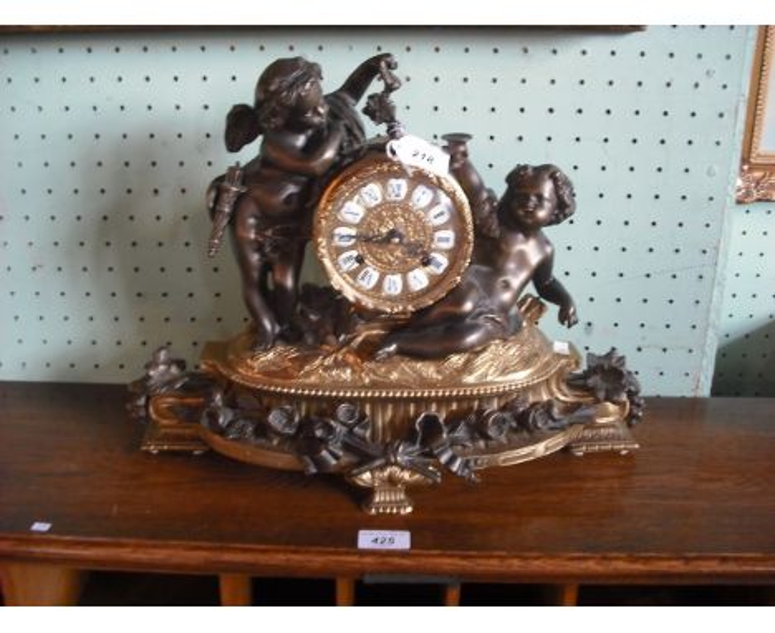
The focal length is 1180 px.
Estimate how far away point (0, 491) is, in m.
1.06
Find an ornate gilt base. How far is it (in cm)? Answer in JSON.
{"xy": [389, 410], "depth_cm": 107.3}
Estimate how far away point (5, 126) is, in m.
1.23
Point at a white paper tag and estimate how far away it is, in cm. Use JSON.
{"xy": [419, 154], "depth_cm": 103.0}
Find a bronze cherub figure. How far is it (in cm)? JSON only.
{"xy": [495, 267], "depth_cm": 109.8}
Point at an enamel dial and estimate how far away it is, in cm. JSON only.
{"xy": [393, 236], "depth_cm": 105.3}
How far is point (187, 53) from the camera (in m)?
1.20
